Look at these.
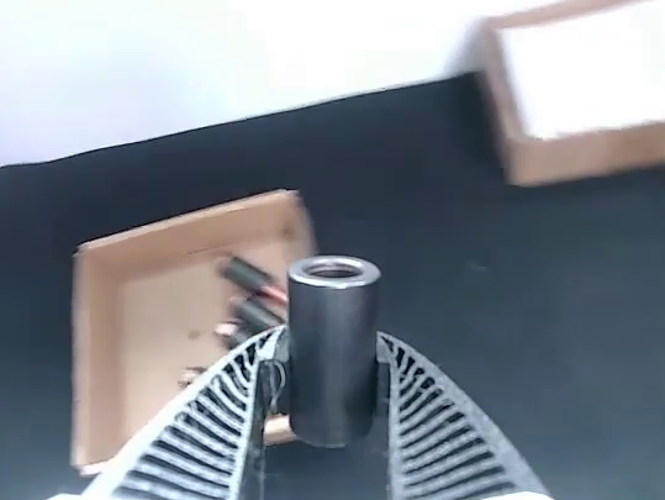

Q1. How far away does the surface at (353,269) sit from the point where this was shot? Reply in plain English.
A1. The estimated depth of the surface at (353,269) from the camera is 127 mm.

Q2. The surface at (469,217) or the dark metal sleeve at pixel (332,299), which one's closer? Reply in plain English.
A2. Depth-wise, of the dark metal sleeve at pixel (332,299) and the surface at (469,217), the nearer is the dark metal sleeve at pixel (332,299).

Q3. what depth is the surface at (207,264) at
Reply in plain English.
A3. The surface at (207,264) has a depth from the camera of 418 mm.

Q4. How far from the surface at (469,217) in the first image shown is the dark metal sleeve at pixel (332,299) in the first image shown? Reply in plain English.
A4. A string stretched from the dark metal sleeve at pixel (332,299) in the first image shown to the surface at (469,217) in the first image shown would measure 303 mm.

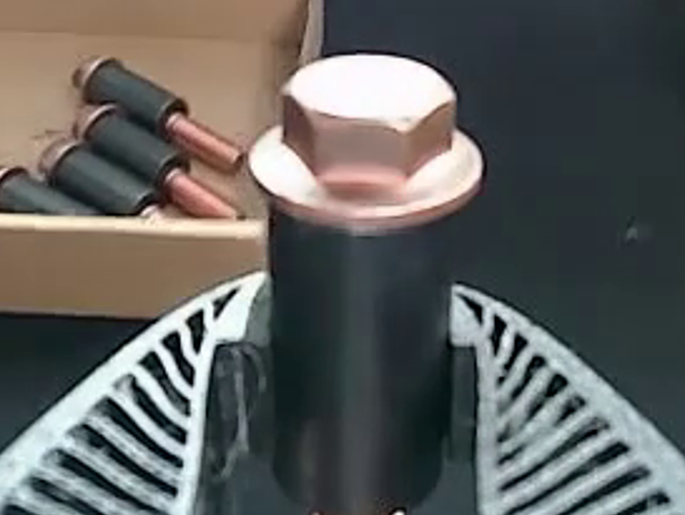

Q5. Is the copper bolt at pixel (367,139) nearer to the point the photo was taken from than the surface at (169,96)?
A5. Yes.

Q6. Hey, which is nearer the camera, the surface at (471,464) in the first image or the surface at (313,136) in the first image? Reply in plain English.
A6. Comparing the surface at (471,464) in the first image with the surface at (313,136) in the first image, the nearer to the camera is the surface at (471,464) in the first image.

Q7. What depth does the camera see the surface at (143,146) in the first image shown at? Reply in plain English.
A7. In camera coordinates, the surface at (143,146) in the first image shown has a depth of 495 mm.

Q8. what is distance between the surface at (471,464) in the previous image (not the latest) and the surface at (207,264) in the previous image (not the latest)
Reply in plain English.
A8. distance from the surface at (471,464) in the previous image (not the latest) to the surface at (207,264) in the previous image (not the latest) is roughly 346 mm

